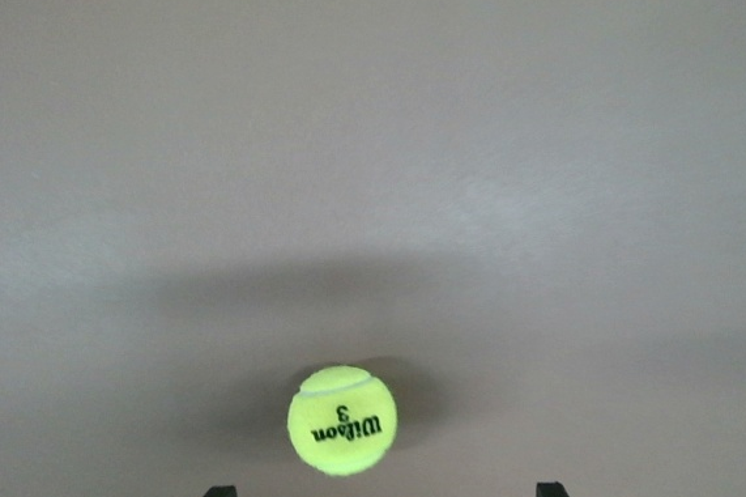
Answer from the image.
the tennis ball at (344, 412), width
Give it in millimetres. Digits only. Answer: 66
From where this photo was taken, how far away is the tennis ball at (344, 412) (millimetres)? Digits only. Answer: 297
